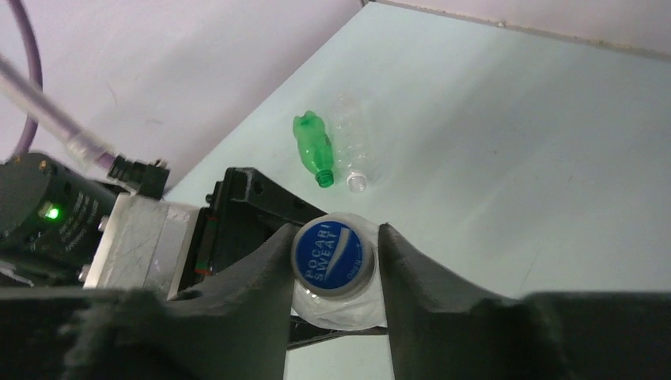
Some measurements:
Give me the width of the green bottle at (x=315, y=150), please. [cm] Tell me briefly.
I'd say 5.7 centimetres.
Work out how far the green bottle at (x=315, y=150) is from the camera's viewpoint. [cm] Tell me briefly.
Approximately 59.3 centimetres.
